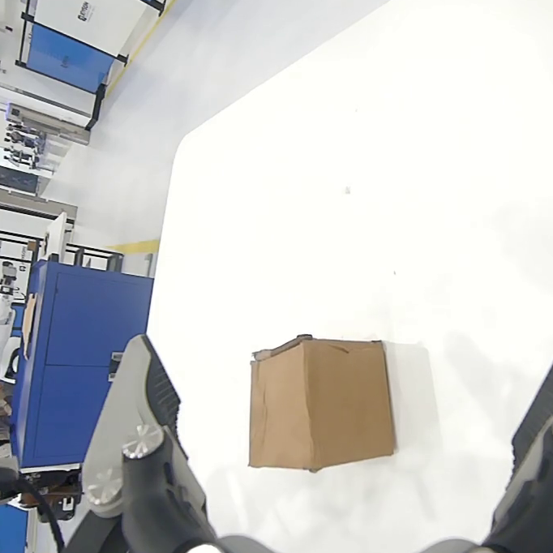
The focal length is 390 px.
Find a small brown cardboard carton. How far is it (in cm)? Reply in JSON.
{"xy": [320, 408], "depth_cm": 26.2}
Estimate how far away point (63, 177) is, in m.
5.350
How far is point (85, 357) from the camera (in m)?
1.214
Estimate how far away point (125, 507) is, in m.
0.073
